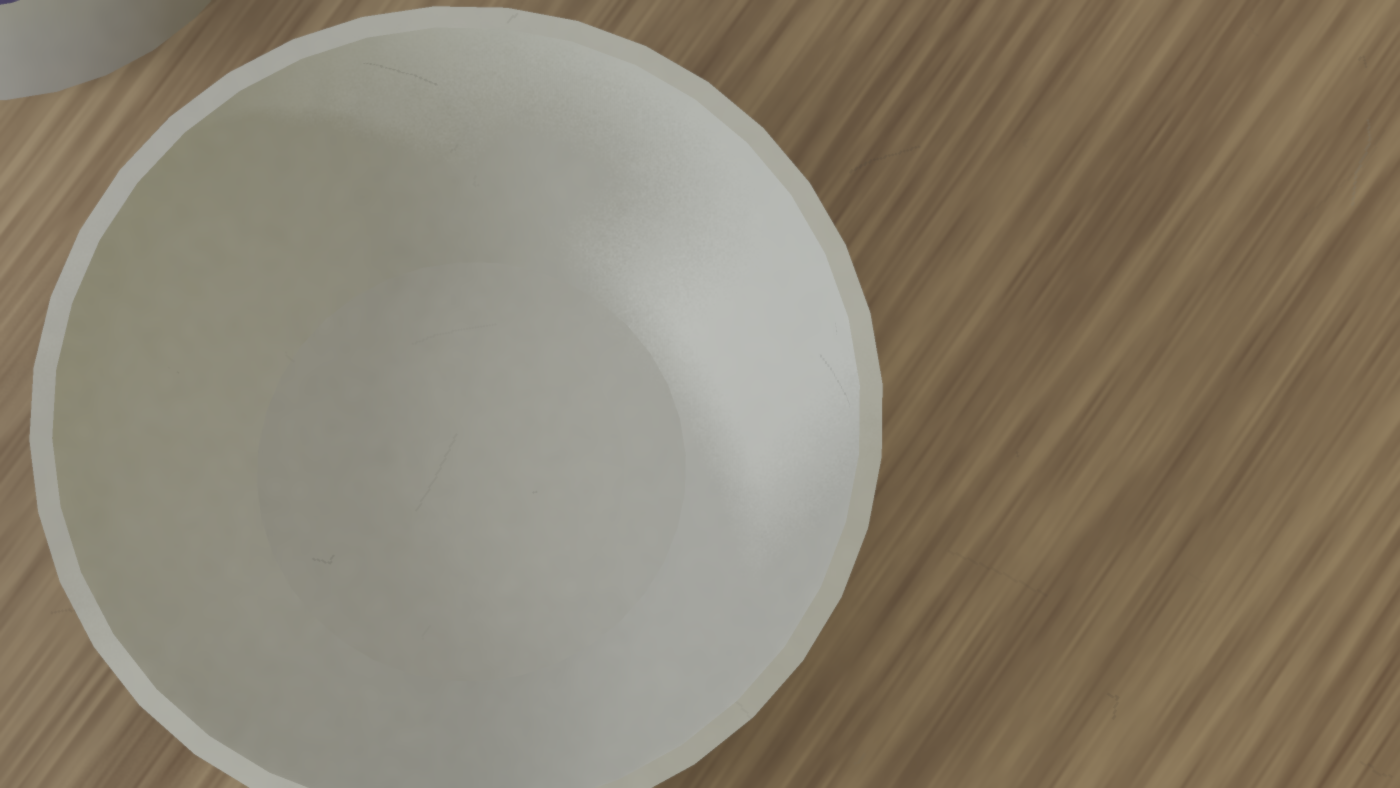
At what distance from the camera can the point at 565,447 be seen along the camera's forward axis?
22.54 inches

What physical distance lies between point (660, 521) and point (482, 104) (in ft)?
0.208

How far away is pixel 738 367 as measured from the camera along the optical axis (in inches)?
22.33

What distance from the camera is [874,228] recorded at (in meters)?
0.584

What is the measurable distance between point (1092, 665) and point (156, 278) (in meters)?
0.141

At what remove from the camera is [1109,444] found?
57.7cm

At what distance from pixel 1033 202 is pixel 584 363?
0.227 feet

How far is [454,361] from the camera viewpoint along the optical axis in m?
0.575

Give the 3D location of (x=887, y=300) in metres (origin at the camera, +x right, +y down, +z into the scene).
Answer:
(0.027, -0.013, 0.582)

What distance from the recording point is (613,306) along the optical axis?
1.891 feet

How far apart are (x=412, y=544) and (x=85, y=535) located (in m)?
0.050

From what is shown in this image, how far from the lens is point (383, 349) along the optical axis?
576 mm

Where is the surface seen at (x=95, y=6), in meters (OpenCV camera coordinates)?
(-0.084, -0.054, 0.563)

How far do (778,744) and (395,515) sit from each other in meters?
0.063

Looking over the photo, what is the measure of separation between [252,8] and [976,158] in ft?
0.353

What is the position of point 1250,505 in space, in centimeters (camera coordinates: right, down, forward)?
(7.8, 1.6, 57.5)

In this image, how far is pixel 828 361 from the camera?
55.0 centimetres

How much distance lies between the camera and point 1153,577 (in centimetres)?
57.2
